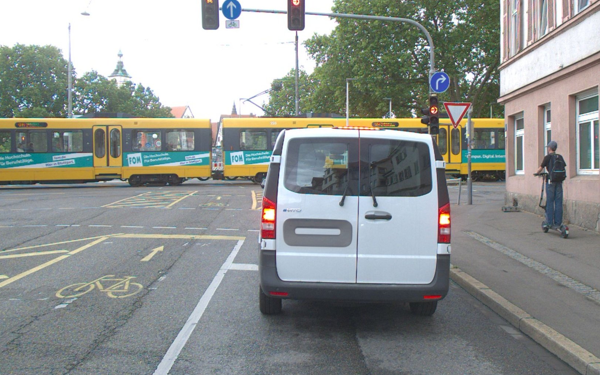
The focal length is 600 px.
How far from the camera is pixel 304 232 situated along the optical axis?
5430 millimetres

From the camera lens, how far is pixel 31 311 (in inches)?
247

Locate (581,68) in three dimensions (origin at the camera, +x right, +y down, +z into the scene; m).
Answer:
(6.29, -2.54, 13.00)

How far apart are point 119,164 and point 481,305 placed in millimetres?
26964

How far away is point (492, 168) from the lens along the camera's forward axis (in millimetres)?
33071

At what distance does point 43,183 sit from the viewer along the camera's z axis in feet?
101

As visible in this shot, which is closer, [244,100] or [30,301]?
[30,301]

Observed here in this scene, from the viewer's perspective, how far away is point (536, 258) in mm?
9556

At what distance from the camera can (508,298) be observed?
21.8 ft

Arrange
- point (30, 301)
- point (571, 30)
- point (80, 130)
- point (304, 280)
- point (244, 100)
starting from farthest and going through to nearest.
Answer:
1. point (244, 100)
2. point (80, 130)
3. point (571, 30)
4. point (30, 301)
5. point (304, 280)

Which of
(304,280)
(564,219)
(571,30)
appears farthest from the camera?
(571,30)

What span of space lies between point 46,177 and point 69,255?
22970 millimetres

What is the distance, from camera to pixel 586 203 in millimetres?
12942

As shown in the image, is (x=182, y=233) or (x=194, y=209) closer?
(x=182, y=233)

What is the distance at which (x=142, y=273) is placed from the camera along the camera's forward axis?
8.25 meters

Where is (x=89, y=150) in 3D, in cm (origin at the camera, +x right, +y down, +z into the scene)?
(-1158, -193, 3317)

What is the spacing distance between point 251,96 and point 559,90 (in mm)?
21299

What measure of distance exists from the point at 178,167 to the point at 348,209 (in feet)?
88.9

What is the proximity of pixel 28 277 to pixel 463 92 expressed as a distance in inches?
1850

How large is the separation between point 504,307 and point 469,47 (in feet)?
128

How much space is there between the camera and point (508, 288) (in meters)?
7.05

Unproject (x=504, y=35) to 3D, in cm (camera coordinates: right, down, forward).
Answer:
(669, -476, 1912)

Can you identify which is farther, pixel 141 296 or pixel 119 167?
pixel 119 167
